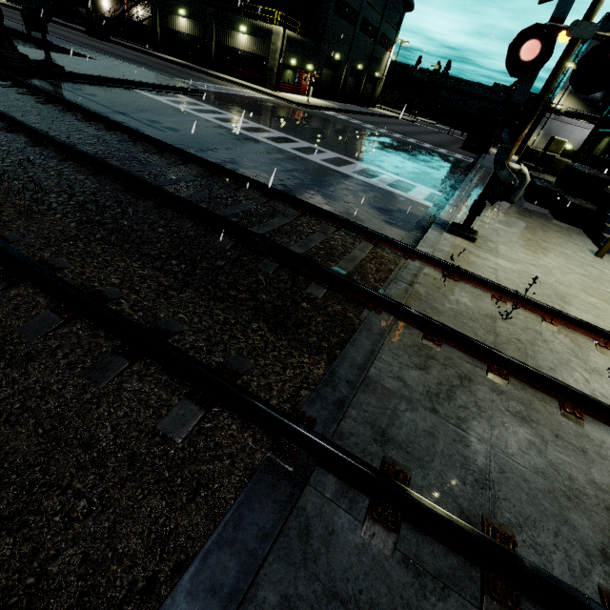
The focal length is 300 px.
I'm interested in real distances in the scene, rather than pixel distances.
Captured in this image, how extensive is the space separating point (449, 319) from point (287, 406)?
284cm

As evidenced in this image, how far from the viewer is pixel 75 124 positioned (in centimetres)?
754

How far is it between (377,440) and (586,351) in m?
4.12

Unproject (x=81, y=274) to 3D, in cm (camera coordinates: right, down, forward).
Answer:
(-248, -33, 339)

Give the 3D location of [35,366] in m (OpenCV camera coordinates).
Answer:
(-2.14, 0.49, 2.43)

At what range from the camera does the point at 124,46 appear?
108ft

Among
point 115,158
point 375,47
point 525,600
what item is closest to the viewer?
point 525,600

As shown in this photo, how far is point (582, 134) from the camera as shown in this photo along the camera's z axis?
126 ft

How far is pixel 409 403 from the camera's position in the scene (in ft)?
9.62

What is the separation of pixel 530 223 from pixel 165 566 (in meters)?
13.0

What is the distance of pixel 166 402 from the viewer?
242 centimetres

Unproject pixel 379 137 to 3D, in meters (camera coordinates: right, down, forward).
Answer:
(5.57, -12.44, 22.69)

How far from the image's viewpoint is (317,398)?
106 inches

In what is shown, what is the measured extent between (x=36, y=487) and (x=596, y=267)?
37.9ft

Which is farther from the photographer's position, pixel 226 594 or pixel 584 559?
pixel 584 559

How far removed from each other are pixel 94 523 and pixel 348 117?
1369 inches

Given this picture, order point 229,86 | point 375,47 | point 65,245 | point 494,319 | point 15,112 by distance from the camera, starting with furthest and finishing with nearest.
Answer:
point 375,47
point 229,86
point 15,112
point 494,319
point 65,245

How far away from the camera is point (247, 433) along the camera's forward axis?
2.36 m

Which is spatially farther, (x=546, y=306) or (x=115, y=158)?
(x=115, y=158)

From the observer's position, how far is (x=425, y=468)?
8.02 ft

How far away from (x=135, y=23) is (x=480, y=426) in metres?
50.6

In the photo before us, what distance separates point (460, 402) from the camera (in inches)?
122

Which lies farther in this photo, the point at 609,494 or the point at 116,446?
the point at 609,494
